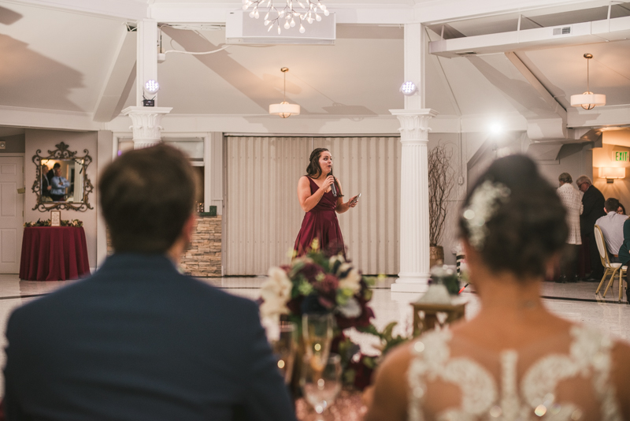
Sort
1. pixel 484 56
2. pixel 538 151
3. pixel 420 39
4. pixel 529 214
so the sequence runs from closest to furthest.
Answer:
pixel 529 214
pixel 420 39
pixel 484 56
pixel 538 151

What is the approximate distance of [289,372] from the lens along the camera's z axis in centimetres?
154

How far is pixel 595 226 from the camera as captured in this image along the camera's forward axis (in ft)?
24.7

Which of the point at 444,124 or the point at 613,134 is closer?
the point at 444,124

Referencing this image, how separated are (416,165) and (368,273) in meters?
3.35

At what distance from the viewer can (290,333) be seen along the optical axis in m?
1.54

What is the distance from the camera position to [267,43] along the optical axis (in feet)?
23.0

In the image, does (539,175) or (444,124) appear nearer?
(539,175)

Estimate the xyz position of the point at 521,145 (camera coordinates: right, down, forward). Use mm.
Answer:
(3510, -1103, 10211)

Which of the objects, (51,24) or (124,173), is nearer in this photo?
(124,173)

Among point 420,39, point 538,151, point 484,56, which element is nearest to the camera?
point 420,39

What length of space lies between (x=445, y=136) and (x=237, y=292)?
4599mm

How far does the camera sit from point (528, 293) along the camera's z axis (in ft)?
3.36

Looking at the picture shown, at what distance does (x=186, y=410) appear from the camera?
1022 millimetres

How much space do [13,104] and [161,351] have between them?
9.59 metres

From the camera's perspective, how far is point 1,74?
27.8 ft

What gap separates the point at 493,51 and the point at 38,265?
701 cm

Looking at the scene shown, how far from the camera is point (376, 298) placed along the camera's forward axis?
7.12 m

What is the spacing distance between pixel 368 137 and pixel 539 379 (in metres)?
9.30

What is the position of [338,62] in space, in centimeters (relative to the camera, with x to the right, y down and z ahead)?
(34, -216, 880)

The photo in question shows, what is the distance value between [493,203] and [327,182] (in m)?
4.22

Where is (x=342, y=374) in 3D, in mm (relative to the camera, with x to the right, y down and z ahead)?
(81, 486, 1789)

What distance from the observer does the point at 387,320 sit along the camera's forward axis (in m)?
5.55
